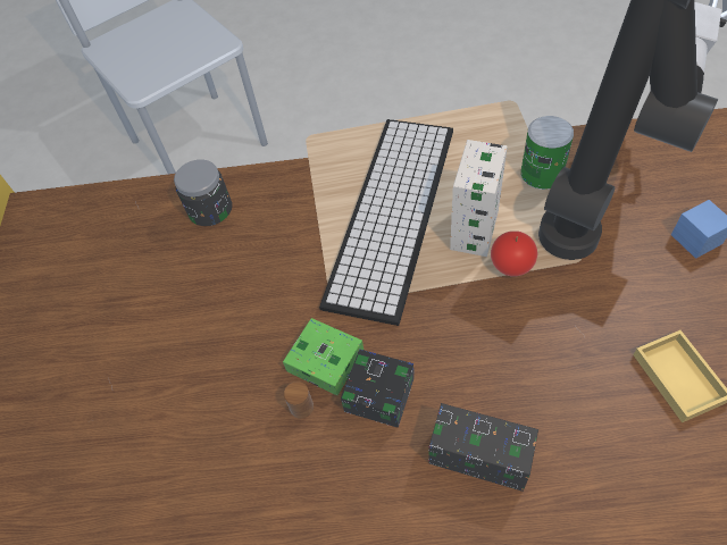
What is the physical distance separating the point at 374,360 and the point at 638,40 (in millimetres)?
545

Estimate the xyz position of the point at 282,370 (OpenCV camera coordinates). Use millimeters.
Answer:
(-124, 149, 993)

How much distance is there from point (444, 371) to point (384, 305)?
14.0 cm

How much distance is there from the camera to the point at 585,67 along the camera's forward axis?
8.767 ft

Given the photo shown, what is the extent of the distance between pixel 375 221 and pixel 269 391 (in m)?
0.34

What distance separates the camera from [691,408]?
2.970 feet

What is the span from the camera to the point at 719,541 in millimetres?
811

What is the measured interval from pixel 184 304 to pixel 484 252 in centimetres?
50.0

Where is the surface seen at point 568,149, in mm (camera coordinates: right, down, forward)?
(339, -204, 1079)

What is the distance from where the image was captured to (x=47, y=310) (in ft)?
3.58

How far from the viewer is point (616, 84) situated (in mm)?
864

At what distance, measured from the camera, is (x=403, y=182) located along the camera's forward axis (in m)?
1.16

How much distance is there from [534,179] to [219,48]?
1448 millimetres

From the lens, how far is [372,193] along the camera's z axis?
115.2 cm

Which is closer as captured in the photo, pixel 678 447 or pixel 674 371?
pixel 678 447

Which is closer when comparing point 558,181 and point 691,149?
point 691,149

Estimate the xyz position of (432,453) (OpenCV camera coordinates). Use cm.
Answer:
(9.0, 23.7, 85.5)

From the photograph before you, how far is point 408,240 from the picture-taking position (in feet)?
3.57

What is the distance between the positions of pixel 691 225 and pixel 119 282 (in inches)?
36.85

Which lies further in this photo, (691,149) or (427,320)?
(427,320)

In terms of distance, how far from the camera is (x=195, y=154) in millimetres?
2574
